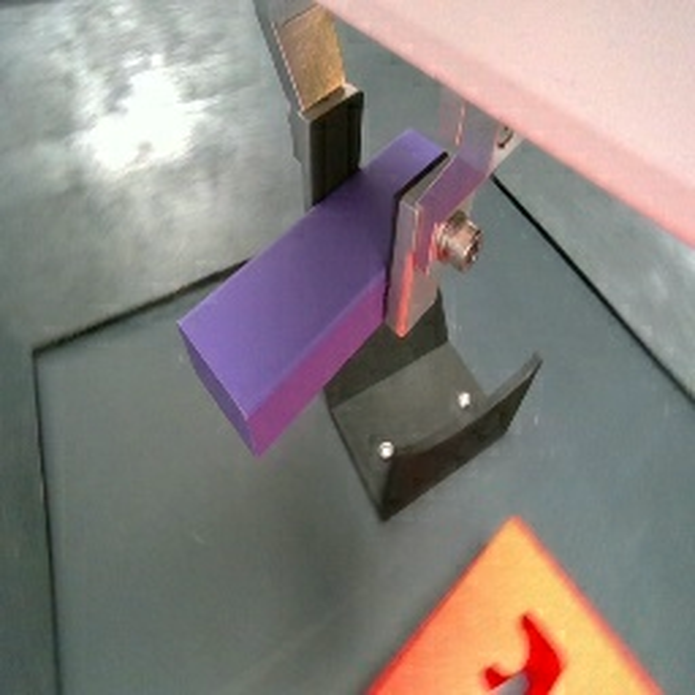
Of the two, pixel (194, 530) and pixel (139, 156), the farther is pixel (139, 156).
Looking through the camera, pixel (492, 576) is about 241 millimeters away.
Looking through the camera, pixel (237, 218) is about 406 millimeters away.
